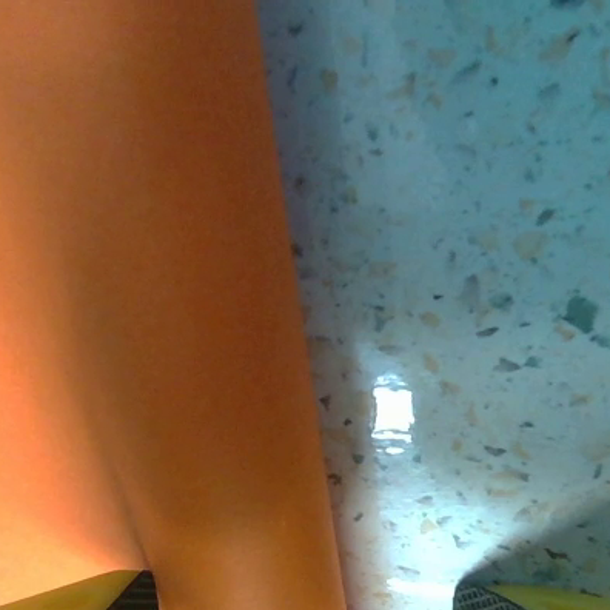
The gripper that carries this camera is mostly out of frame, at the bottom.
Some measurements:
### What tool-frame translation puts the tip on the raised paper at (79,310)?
3.2 cm left, 4.5 cm up and 0.6 cm forward in the gripper frame.

